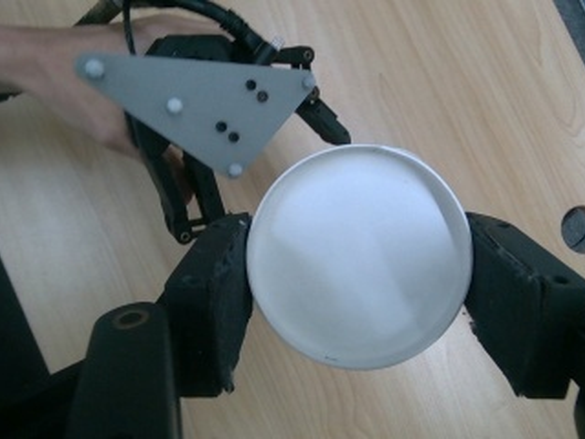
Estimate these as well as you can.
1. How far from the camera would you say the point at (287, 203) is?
9 cm
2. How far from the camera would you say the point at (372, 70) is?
39 cm
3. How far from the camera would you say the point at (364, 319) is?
9 cm
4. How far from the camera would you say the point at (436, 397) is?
36 cm
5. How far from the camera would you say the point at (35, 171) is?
37 cm
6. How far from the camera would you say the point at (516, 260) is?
7 cm
